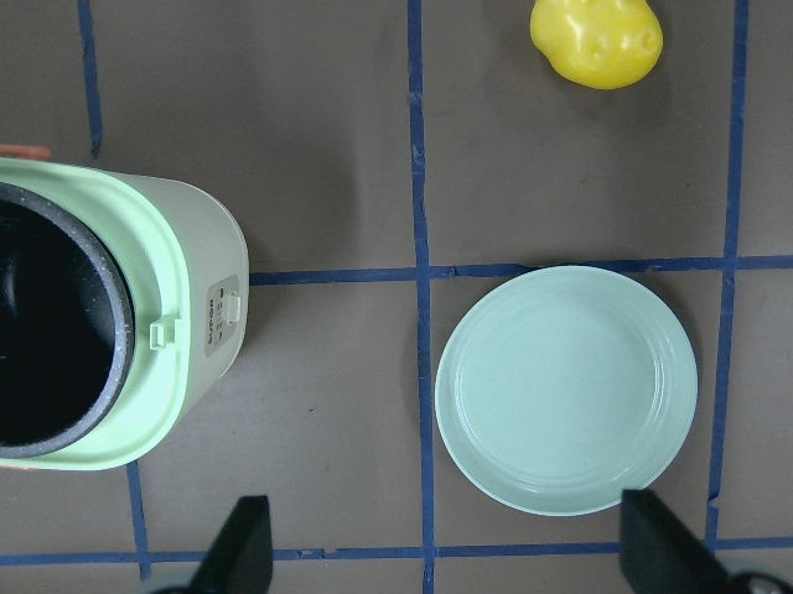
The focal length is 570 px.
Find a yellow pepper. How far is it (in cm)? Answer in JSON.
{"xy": [595, 41], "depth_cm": 37.6}
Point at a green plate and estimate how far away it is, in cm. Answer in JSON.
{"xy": [566, 390], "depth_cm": 45.7}
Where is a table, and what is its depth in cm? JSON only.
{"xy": [311, 111], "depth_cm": 43.0}
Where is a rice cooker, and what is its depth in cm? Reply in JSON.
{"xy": [118, 327], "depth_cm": 27.1}
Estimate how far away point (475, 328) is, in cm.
43.9
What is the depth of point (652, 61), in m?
0.385
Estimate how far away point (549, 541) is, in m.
0.487
